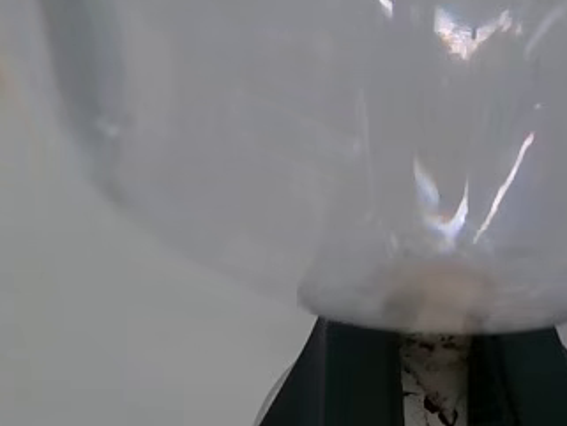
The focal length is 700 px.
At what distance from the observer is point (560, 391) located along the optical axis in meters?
0.067

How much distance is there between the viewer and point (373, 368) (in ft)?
0.224

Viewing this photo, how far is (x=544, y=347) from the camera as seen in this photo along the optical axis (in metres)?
0.071

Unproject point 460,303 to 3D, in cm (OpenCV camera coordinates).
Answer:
(2.0, 1.0, 7.5)

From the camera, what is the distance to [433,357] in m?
0.076

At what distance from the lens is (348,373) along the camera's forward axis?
0.068 m

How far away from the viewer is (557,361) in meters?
0.069

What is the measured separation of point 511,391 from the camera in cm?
6.7

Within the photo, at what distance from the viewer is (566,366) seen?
0.069 metres

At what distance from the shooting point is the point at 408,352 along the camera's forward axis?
7.5cm
